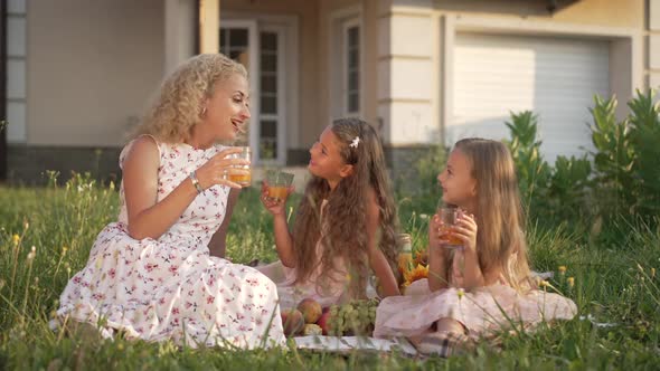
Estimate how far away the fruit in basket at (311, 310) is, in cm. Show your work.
Edge pixels: (297, 309), (322, 309)
Actual size ≈ 11.3 cm
Size in pixels = 322 - 297 = 25 px
Focal length ≈ 990 px
Distance = focal length · actual size / size in pixels = 990 · 11.3 / 25 = 447.5 cm
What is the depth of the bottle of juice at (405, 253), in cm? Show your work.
Edge pixels: (403, 232), (403, 274)
Actual size ≈ 20.3 cm
Size in pixels = 274 - 232 = 42 px
Distance = focal length · actual size / size in pixels = 990 · 20.3 / 42 = 478.5 cm
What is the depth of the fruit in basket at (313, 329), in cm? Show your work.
Edge pixels: (303, 330), (322, 330)
Actual size ≈ 8.4 cm
Size in pixels = 322 - 303 = 19 px
Distance = focal length · actual size / size in pixels = 990 · 8.4 / 19 = 437.7 cm
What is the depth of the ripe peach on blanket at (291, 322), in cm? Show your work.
Edge pixels: (292, 308), (292, 336)
Actual size ≈ 11.8 cm
Size in pixels = 336 - 308 = 28 px
Distance = focal length · actual size / size in pixels = 990 · 11.8 / 28 = 417.2 cm
